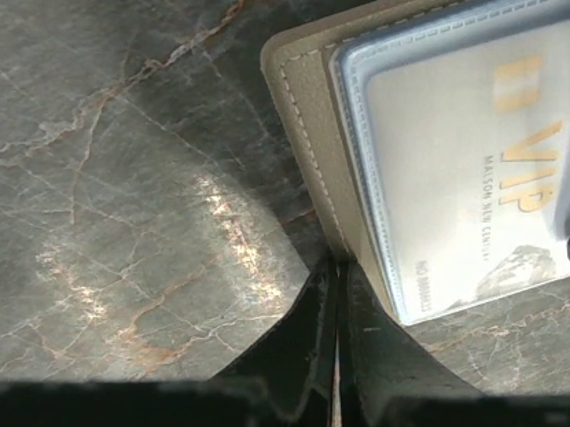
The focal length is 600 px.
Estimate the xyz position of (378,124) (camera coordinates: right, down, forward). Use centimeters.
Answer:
(1.7, -1.6, 10.5)

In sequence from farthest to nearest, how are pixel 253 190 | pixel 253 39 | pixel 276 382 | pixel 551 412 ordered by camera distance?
pixel 253 190
pixel 253 39
pixel 276 382
pixel 551 412

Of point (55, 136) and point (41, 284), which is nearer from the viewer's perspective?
point (55, 136)

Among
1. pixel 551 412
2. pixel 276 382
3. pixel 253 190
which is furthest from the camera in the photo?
pixel 253 190

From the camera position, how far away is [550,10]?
0.093m

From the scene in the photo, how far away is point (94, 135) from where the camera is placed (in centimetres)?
11.1

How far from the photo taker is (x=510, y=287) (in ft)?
0.505

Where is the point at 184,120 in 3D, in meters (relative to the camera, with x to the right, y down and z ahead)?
(-0.018, -0.017, 0.111)

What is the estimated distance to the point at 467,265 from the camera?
0.468 ft

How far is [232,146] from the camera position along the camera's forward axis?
0.117 meters

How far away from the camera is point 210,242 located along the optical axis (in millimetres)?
136

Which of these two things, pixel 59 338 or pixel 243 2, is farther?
pixel 59 338

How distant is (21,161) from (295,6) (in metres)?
0.057

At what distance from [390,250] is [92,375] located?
9.0 centimetres

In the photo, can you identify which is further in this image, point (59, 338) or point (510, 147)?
point (59, 338)

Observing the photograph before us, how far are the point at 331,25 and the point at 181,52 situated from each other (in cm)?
2.5

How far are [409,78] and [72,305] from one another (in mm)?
95

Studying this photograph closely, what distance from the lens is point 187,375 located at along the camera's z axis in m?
0.176

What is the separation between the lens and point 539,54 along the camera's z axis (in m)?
0.099

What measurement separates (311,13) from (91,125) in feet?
0.143

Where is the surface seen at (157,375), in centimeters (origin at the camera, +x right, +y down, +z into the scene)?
(-3.5, 4.6, 17.3)

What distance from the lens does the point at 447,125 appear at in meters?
0.108

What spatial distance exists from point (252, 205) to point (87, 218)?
3.3 centimetres
